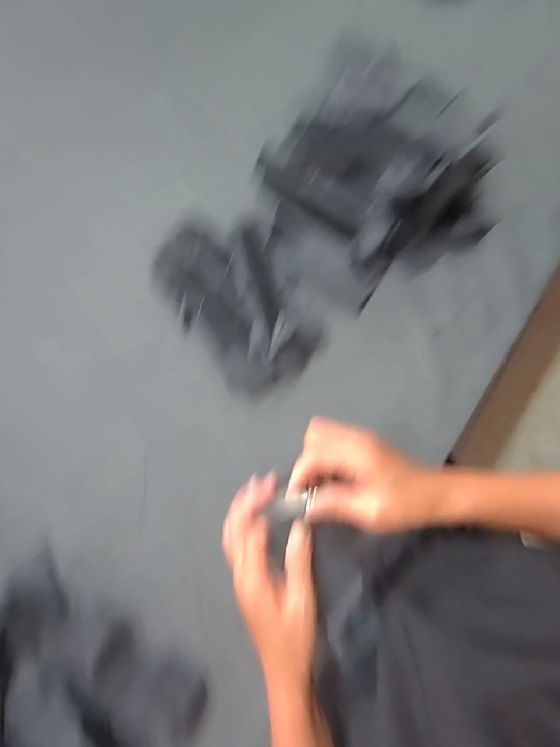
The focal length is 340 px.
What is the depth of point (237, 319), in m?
0.385
